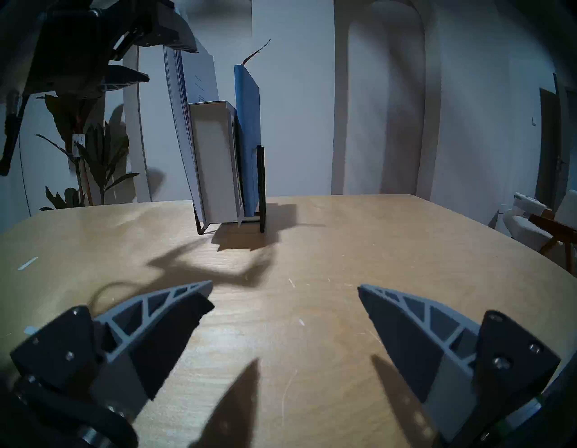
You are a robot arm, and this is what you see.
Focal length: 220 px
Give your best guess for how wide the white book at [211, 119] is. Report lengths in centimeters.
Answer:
5.0 centimeters.
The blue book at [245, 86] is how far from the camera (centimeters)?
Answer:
27.4 centimeters.
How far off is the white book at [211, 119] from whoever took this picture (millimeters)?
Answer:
239 millimeters.
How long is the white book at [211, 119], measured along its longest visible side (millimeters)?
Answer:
145 millimeters.
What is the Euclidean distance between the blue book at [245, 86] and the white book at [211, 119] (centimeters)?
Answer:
7.8 centimeters.
